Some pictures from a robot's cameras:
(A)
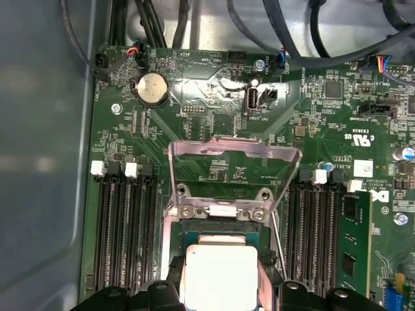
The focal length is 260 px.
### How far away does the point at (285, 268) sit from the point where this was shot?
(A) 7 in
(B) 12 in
A

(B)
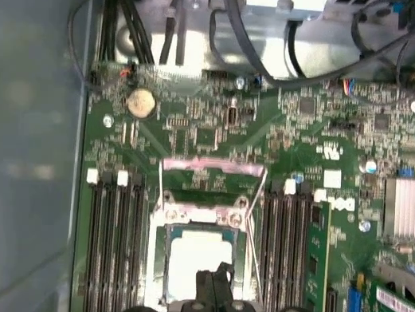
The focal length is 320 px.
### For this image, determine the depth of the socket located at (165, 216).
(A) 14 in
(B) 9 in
B

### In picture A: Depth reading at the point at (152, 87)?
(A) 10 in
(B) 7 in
B

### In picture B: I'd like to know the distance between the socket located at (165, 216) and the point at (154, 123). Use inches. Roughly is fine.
3 in.

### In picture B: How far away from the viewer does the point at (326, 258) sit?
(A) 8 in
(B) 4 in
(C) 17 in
A

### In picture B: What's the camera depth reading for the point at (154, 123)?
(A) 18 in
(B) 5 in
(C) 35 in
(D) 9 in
D

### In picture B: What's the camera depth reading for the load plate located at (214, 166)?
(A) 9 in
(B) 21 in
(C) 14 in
A

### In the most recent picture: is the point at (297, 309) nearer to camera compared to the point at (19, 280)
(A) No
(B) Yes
B

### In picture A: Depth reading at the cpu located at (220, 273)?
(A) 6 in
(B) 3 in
A

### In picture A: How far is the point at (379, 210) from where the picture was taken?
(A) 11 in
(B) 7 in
B

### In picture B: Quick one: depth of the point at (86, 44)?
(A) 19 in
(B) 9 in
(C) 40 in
B

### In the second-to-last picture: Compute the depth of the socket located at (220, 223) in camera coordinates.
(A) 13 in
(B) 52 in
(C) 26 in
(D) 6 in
D

